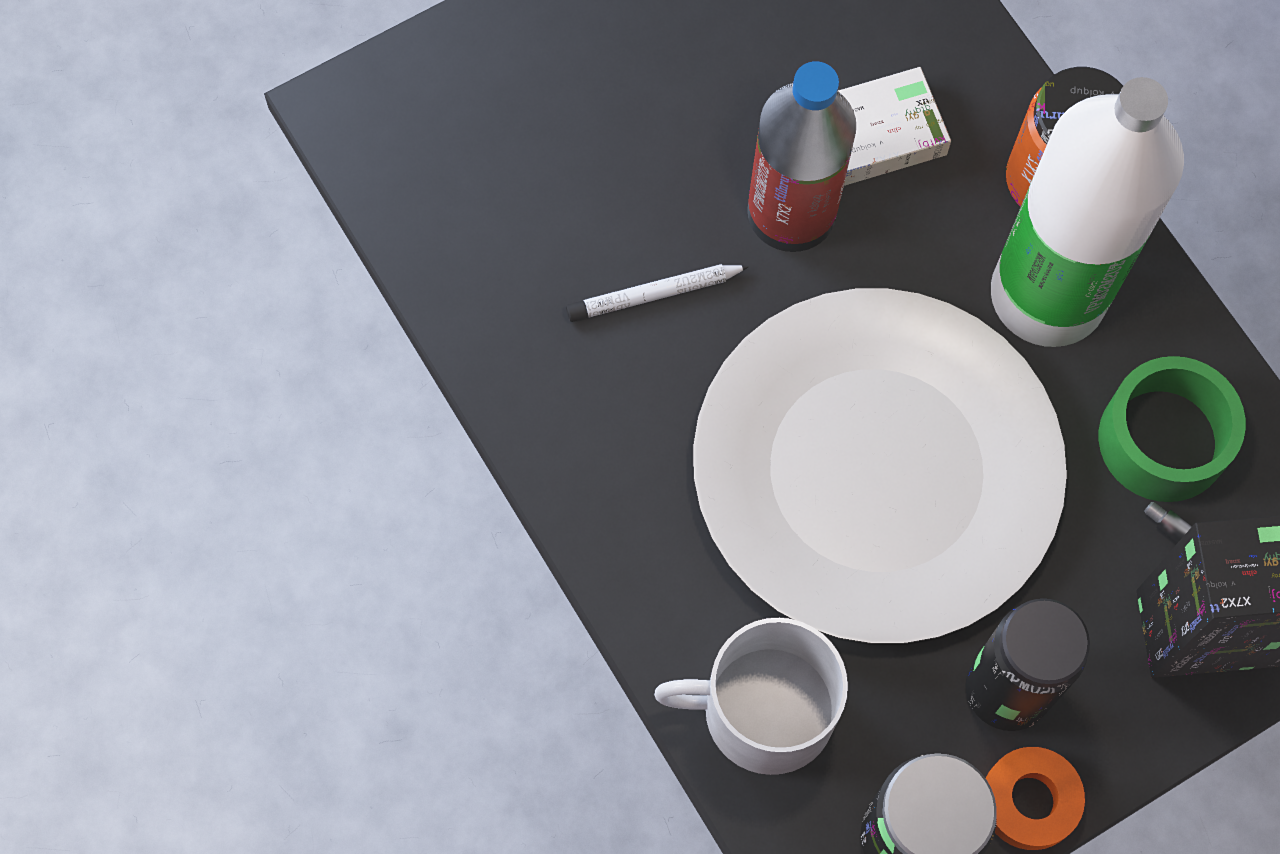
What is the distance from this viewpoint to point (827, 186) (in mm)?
1584

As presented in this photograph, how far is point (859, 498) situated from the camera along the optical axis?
5.304 feet

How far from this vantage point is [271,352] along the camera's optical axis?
101.14 inches

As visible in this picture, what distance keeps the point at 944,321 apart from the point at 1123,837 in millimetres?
963

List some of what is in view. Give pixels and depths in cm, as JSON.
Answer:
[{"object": "marker", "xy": [651, 291], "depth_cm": 165.7}, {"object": "mug", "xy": [768, 695], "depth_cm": 156.8}]

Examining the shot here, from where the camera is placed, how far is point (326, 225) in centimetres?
262.2

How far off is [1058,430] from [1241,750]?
95.7 cm

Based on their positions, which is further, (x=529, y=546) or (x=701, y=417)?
(x=529, y=546)

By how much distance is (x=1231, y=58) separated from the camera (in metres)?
2.71

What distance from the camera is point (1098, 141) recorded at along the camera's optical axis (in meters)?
1.42

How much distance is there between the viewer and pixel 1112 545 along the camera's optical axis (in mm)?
1612

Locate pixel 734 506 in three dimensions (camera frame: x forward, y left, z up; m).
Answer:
(1.602, -0.068, -0.057)

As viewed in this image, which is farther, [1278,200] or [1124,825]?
[1278,200]

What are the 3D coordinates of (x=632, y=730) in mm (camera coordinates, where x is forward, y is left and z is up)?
(2432, 8, -330)

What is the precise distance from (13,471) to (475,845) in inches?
26.50

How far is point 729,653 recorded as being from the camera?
1.53 meters

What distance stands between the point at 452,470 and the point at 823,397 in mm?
952
